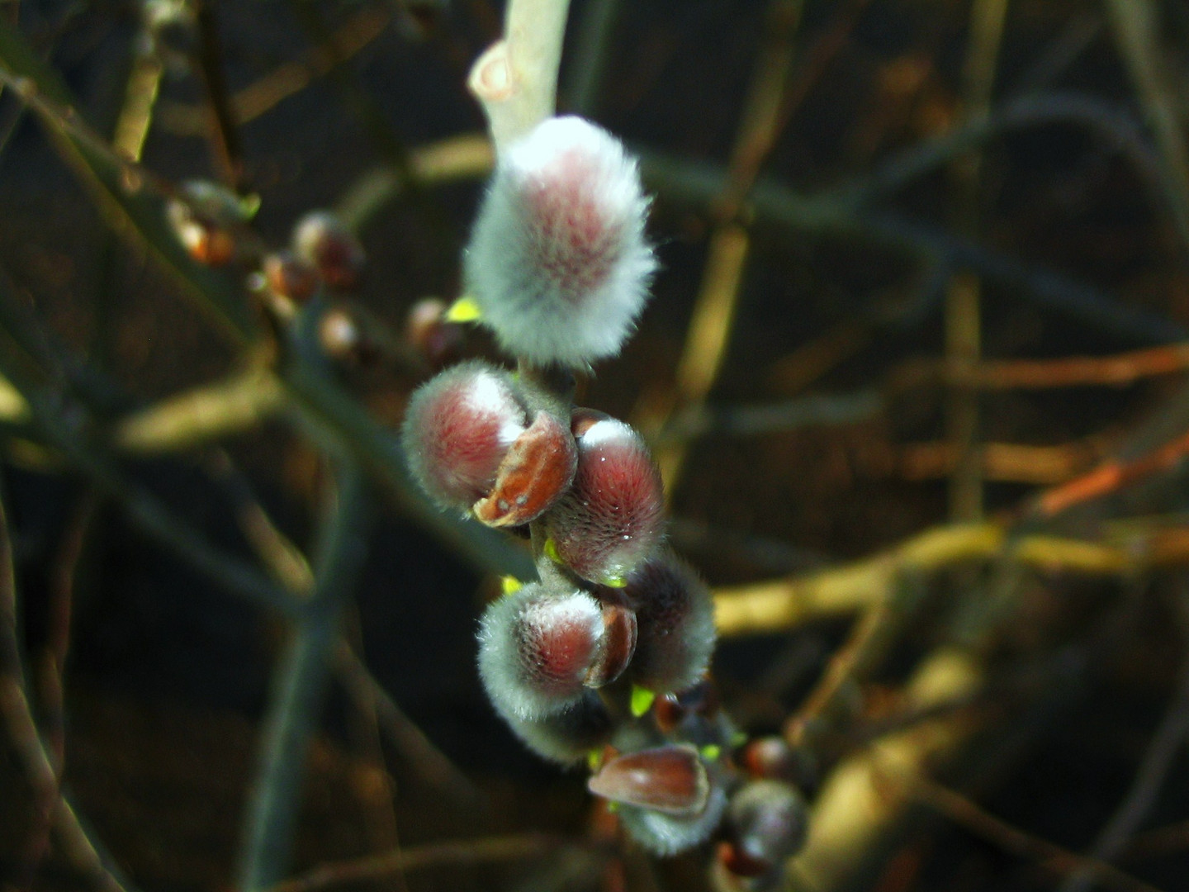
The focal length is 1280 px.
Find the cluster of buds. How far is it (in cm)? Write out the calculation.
Position in the image: (586, 516)
Opposite edges: (503, 154), (670, 849)
Size in pixels = √((670 - 503)² + (849 - 154)²) = 715 px
Real size ≈ 5.0 cm
Distance = focal length · real size / size in pixels = 1280 · 5.0 / 715 = 9.0 cm
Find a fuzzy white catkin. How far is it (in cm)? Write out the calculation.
Position in the image: (561, 245)
Opposite edges: (554, 362), (570, 116)
Size in pixels = √((570 - 554)² + (362 - 116)²) = 247 px
Real size ≈ 1.6 cm
Distance = focal length · real size / size in pixels = 1280 · 1.6 / 247 = 8.3 cm
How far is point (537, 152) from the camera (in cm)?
8.2
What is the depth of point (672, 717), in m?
0.113
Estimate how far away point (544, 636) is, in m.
0.089
